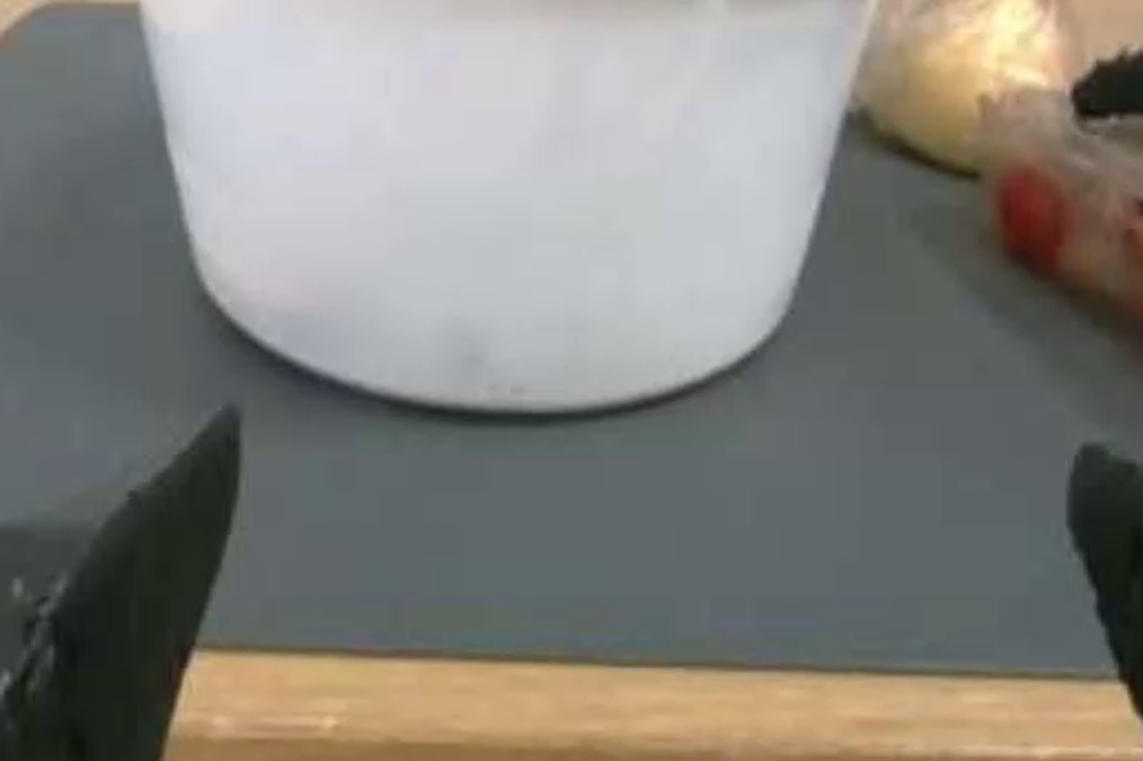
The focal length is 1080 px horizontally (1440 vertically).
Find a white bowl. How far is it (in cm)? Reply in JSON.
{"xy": [504, 65], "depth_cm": 23.0}
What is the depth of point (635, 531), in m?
0.252
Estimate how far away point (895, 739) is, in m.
0.214
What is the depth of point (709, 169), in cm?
26.2
